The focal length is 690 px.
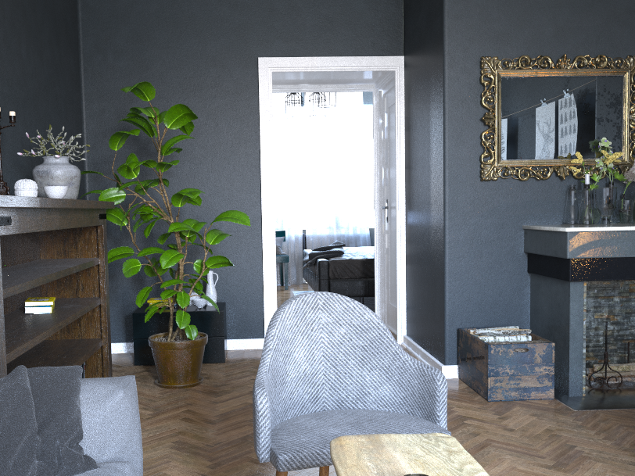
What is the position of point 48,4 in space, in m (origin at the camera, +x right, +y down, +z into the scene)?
(-1.74, -1.51, 4.47)

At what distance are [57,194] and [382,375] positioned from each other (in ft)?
6.05

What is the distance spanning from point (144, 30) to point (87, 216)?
91.1 inches

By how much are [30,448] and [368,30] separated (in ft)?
14.9

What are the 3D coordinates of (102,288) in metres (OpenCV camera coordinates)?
(-1.24, 0.29, 3.94)

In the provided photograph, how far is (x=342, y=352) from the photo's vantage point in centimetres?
242

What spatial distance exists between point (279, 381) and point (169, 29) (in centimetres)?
384

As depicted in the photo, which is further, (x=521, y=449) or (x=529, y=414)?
(x=529, y=414)

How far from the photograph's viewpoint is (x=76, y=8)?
5.21 meters

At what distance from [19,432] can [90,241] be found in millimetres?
2522

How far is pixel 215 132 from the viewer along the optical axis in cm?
540

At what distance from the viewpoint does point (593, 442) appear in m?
3.24

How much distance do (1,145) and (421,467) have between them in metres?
2.91

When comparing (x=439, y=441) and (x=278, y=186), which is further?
(x=278, y=186)

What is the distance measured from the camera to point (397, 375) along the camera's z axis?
2.37m

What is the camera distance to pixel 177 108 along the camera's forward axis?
165 inches

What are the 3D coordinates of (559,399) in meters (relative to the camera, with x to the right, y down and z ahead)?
(1.36, 0.91, 3.94)

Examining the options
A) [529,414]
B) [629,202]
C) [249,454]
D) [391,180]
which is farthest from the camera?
[391,180]

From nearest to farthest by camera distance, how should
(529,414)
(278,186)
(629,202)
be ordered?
(529,414), (629,202), (278,186)

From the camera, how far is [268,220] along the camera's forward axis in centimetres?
544

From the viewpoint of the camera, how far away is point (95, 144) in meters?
5.32

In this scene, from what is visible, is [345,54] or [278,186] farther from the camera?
[278,186]

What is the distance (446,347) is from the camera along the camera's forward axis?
4486 mm
